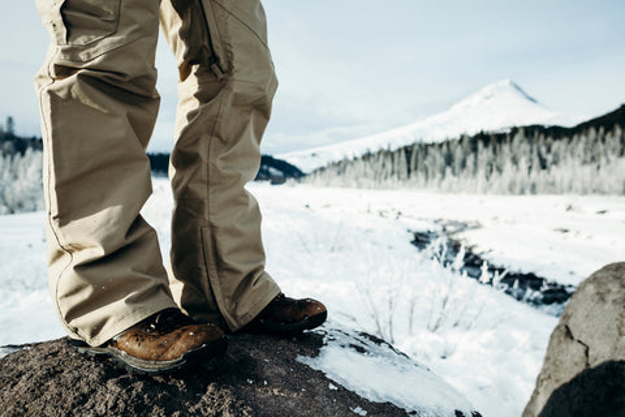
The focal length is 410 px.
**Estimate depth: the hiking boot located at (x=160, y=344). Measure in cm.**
It's roughly 69.2 cm from the lens.

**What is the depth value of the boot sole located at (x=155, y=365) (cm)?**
That's 69.2 cm.

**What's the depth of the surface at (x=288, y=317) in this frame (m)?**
0.968 m.

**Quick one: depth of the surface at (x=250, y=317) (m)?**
0.949 m from the camera.

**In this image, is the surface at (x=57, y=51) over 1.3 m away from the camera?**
No.

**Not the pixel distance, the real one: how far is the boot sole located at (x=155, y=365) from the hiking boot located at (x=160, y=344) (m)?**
Approximately 0.036 m.

